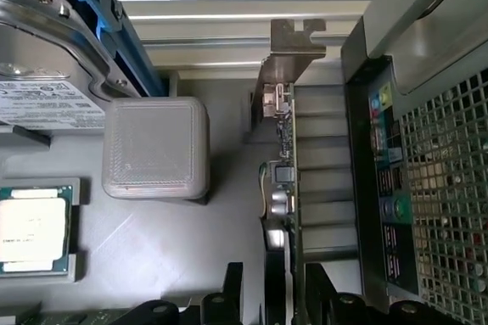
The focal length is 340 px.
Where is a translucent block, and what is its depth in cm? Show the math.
Pixel: (156, 148)
Edges: (103, 148), (209, 148)
Apparent size = 209 − 103 = 106 px
Actual size ≈ 2.9 cm
Depth = focal length × actual size ÷ apparent size = 340 × 2.9 ÷ 106 = 9.3 cm
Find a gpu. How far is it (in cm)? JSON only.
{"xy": [277, 187], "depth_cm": 15.3}
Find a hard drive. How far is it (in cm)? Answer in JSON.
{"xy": [30, 53], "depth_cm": 11.3}
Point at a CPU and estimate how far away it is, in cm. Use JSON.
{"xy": [30, 230], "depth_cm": 20.3}
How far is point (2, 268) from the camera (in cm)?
20.0
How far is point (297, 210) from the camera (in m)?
0.147
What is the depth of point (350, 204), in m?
0.234
